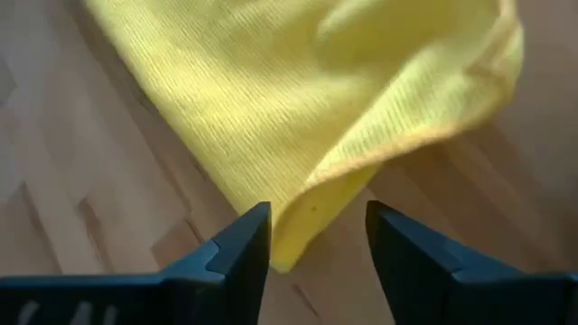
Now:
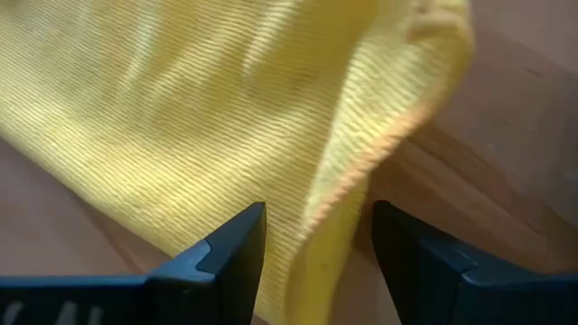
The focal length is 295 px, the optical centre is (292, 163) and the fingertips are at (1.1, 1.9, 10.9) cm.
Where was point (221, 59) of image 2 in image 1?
[302, 12]
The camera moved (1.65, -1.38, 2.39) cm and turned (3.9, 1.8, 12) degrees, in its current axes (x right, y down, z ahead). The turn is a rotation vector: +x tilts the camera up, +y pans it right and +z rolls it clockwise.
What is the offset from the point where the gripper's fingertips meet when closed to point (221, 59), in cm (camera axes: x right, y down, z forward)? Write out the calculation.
Match in image 1: (302, 12)
Lens distortion: small
With the camera's turn undone = (302, 12) rotated by (-3.9, -1.8, -12) degrees = (264, 38)
Shift in x = 264 - 221 = 43 px
Pixels from centre = 264 - 292 = -28 px
Depth = (focal length × move right - pixels from centre × move ahead) / shift = (295 × 1.65 - (-28) × 2.39) / 43 = (486.75 - (-66.92)) / 43 = 553.67 / 43 = 12.9 cm
Right of the camera = (x - centre x) × depth / focal length = (221 - 292) × 12.9 / 295 = -3.1 cm
Down from the camera = (y - centre y) × depth / focal length = (59 - 163) × 12.9 / 295 = -4.5 cm
From the fingertips = (right, down, depth) - fingertips = (-3.1, -4.5, 12.9) - (1.1, 1.9, 10.9) = (-4.2, -6.4, 2.0) cm
Between the fingers? no
